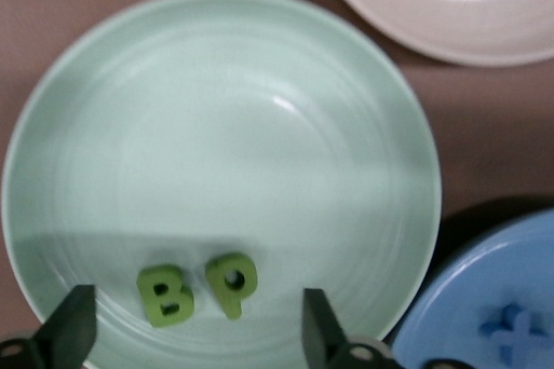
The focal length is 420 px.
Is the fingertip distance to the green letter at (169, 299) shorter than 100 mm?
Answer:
yes
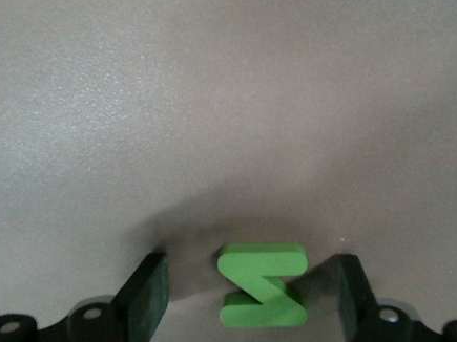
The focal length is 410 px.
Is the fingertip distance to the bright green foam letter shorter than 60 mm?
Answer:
yes
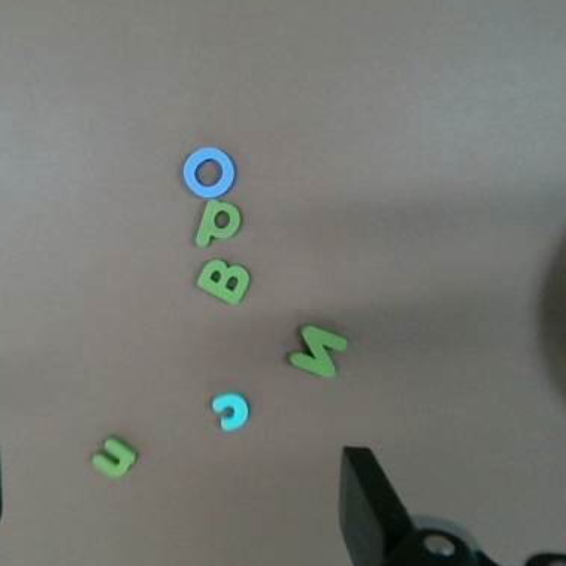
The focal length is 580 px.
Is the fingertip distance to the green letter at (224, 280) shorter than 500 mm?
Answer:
yes
